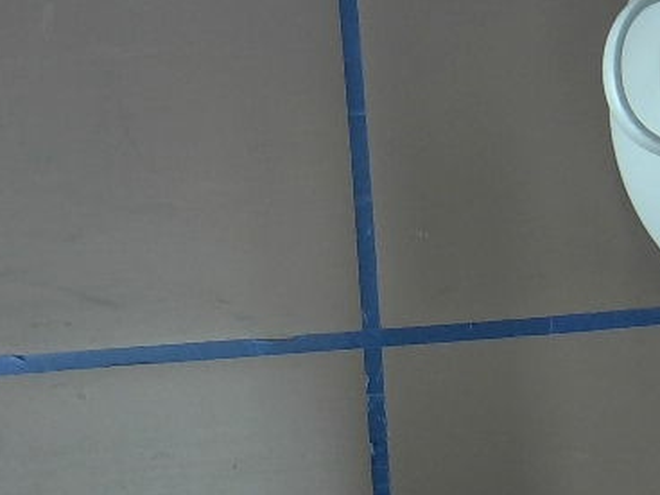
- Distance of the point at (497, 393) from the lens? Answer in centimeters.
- Around 44.5 cm.
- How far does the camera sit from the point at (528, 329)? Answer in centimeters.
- It's roughly 44.5 cm from the lens.
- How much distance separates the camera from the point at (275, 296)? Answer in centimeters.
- 44.6 cm.
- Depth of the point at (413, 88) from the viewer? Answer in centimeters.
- 44.7 cm from the camera.
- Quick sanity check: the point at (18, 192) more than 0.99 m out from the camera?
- No
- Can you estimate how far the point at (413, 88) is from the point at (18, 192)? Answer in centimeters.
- About 21.7 cm.
